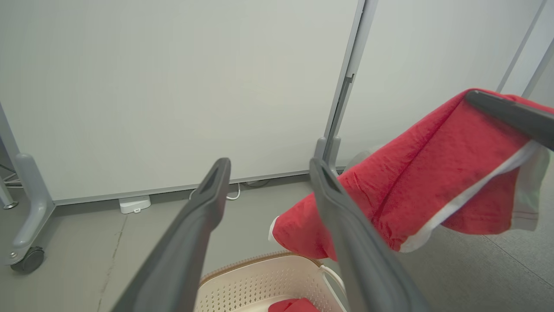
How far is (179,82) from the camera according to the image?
590mm

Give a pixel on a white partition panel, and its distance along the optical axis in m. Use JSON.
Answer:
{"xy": [172, 87], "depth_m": 0.590}

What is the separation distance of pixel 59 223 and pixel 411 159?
36.93 inches

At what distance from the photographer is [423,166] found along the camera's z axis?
17.6 centimetres

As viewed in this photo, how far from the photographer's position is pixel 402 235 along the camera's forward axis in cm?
17.7

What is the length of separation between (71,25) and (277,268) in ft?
2.371

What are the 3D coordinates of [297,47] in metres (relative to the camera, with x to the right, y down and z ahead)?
(0.066, -0.323, 0.670)

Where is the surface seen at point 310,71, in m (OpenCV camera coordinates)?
(0.115, -0.269, 0.726)

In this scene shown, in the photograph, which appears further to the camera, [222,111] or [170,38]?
[222,111]

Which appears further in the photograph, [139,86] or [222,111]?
[222,111]

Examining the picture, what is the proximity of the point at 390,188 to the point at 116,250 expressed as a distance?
729 millimetres

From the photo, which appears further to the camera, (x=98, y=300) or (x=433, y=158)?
(x=98, y=300)

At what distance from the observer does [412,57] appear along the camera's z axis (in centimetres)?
84.2

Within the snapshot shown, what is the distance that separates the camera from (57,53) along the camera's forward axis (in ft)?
1.514

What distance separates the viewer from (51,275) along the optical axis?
49.4cm

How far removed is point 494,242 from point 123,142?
87.4cm

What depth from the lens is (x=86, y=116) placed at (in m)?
0.543

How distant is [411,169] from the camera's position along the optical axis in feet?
0.598
